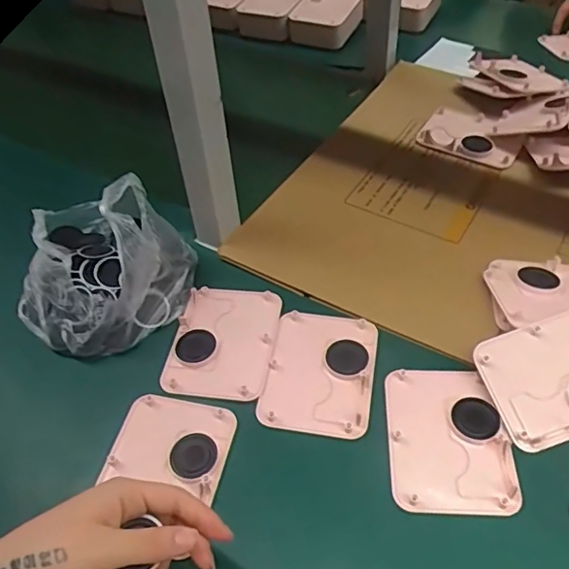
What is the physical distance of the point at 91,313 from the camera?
54.5 cm

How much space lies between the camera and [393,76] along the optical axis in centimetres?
86.2

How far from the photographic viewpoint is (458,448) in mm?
458

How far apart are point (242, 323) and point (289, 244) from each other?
0.459 ft

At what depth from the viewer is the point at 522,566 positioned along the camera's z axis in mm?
404

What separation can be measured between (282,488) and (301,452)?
34 millimetres

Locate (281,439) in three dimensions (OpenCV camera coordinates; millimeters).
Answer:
(-3, 132, 477)

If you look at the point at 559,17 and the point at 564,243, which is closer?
the point at 564,243

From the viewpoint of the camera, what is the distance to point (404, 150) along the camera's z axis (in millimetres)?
732

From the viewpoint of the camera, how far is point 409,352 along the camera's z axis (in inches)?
20.42

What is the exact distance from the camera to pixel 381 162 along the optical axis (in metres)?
0.709

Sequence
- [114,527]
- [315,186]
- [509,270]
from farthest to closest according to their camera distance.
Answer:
1. [315,186]
2. [509,270]
3. [114,527]

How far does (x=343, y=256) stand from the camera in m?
0.654

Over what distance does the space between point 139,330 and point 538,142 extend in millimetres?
553

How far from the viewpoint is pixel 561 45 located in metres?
0.931

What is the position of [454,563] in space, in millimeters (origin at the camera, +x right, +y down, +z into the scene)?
(125, 205, 410)

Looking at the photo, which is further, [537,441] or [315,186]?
[315,186]

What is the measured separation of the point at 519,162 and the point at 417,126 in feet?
0.478

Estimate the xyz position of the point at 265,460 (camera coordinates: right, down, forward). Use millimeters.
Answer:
(-16, 147, 465)

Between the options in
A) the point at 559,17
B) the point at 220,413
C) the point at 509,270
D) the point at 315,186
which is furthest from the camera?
the point at 559,17

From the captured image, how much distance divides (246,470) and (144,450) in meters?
0.089

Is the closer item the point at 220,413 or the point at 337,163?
the point at 220,413

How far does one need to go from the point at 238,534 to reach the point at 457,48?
865mm
